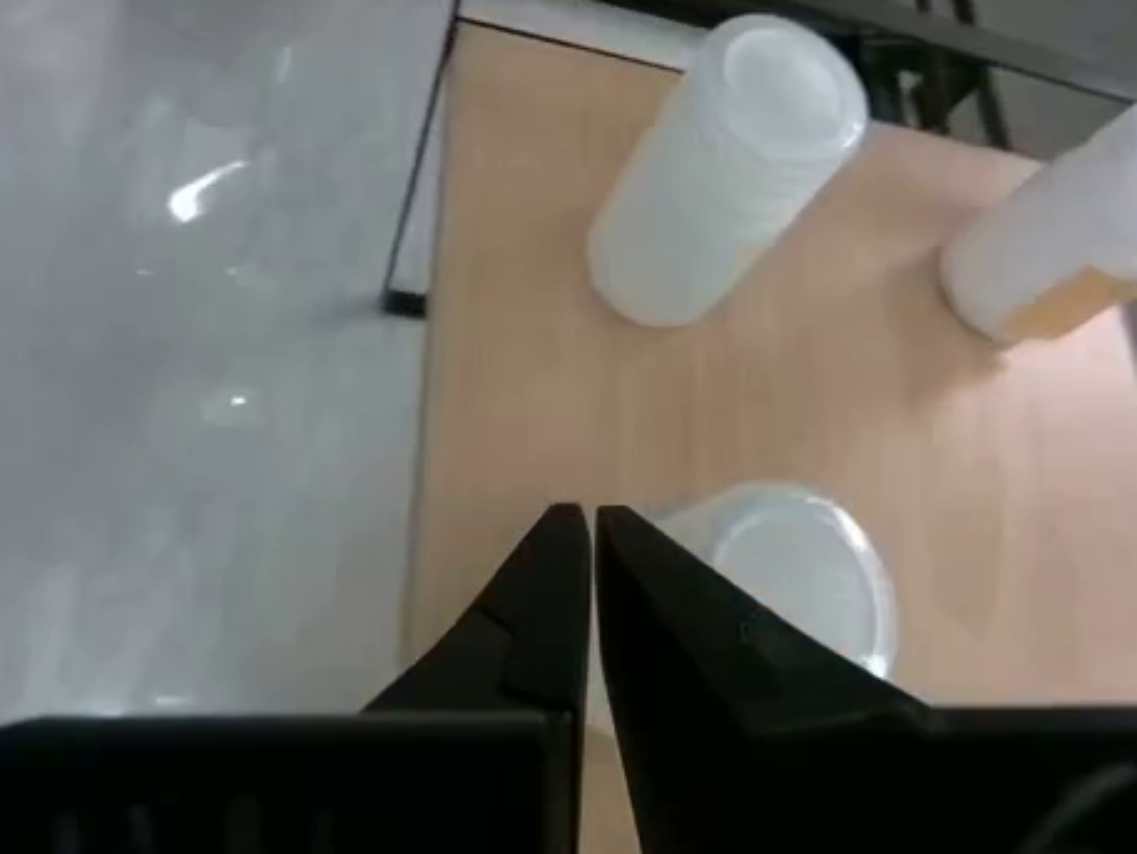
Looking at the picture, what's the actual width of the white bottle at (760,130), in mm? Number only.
31

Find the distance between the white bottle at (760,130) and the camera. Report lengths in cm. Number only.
13.7

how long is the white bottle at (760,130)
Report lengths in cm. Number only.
6.5

